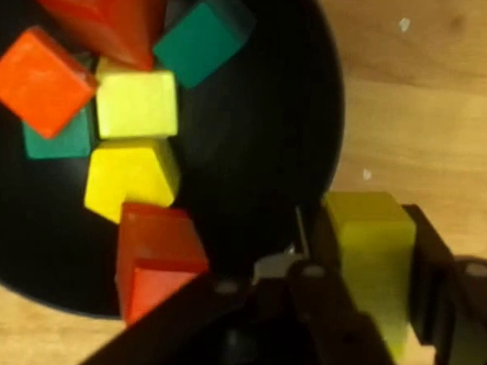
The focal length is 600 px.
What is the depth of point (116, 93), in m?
0.255
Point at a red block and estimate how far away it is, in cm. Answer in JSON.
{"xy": [161, 262], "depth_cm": 21.6}
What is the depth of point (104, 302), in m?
0.261
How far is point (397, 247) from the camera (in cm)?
14.8
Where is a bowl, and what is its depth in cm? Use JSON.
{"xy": [255, 143], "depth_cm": 29.1}
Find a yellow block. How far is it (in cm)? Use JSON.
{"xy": [135, 92], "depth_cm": 25.6}
